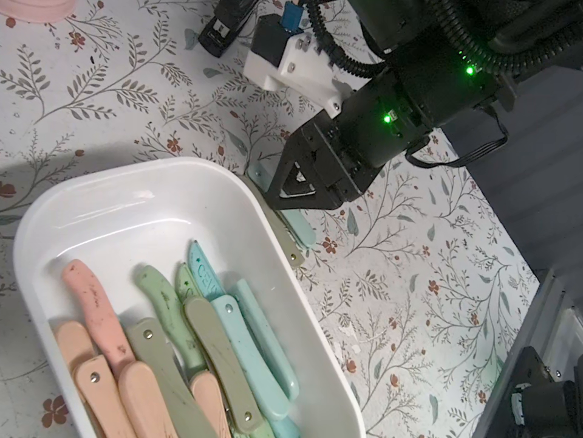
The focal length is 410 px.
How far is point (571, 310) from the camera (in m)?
0.701
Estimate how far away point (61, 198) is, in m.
0.238
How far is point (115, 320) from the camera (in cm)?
27.2
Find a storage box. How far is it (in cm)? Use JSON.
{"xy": [124, 218], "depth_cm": 30.1}
